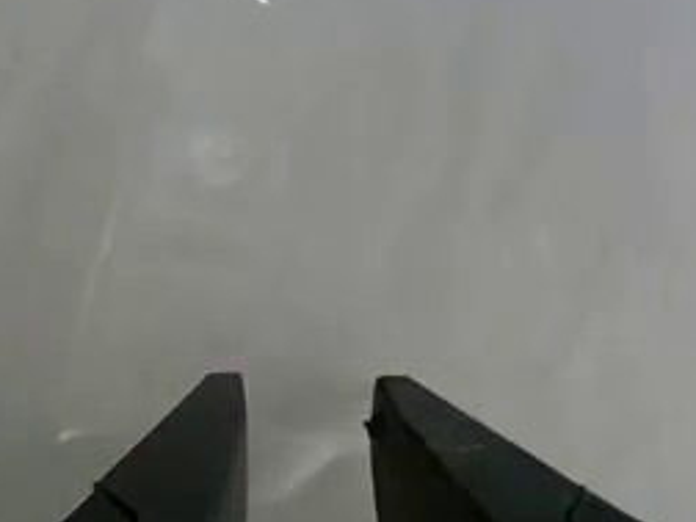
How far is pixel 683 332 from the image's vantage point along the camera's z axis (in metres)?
0.14

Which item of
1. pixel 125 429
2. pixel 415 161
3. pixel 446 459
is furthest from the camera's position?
pixel 415 161

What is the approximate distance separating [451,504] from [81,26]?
8.9 centimetres

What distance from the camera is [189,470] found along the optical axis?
77 mm

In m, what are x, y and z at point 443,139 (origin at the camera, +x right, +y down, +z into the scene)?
(0.014, -0.018, 0.140)

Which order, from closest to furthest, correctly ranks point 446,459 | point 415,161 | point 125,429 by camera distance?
point 446,459 → point 125,429 → point 415,161

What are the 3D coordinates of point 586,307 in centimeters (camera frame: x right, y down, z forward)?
(3.5, 0.7, 13.7)

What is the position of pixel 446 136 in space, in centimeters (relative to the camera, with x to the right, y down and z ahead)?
(1.4, -1.9, 14.0)

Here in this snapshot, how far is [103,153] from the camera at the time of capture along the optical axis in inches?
4.93

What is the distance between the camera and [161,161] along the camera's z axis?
12.7 centimetres

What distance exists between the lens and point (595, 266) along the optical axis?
140 millimetres

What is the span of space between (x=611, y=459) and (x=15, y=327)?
0.278 ft

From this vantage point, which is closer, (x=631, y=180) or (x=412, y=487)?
(x=412, y=487)

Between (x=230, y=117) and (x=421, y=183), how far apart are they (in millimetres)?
30

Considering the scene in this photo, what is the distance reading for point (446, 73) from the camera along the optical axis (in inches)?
5.64

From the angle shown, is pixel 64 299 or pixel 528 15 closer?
pixel 64 299

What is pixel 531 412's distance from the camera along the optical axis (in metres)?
0.13

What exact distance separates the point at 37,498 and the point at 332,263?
5.1cm

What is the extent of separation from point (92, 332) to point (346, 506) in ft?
0.13

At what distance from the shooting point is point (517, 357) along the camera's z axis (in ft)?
0.43

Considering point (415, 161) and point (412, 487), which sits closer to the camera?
point (412, 487)

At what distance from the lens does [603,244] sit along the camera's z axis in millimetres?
141
